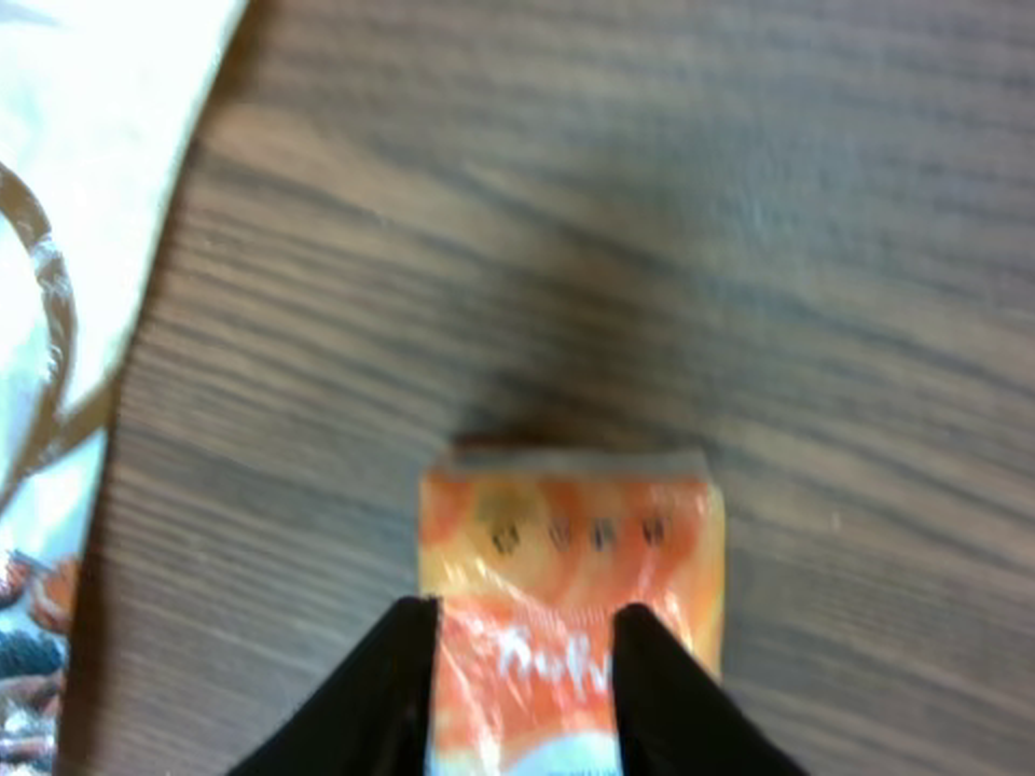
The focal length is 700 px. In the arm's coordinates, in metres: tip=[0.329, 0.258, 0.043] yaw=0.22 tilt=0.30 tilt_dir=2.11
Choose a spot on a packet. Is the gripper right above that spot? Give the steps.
Packet: pixel (20, 108)
Spot straight below the gripper: (536, 595)
Offset right in the picture ≈ -0.092 m
Offset up in the picture ≈ 0.078 m
Picture right, in the arm's axes = (cos(yaw), sin(yaw)) = (cos(0.22), sin(0.22)) = (0.976, 0.218)
Picture up, in the arm's axes = (-sin(yaw), cos(yaw)) = (-0.218, 0.976)
Move = offset right * picture right + offset up * picture up = -0.092 * (0.976, 0.218) + 0.078 * (-0.218, 0.976) = (-0.107, 0.056) m
Target = tip + move = (0.329, 0.258) + (-0.107, 0.056) = (0.222, 0.314) m
Distance to move = sqrt((-0.107)^2 + 0.056^2) = 0.121 m
Lined up (within 0.02 m)? 0.121 >= 0.02, so no
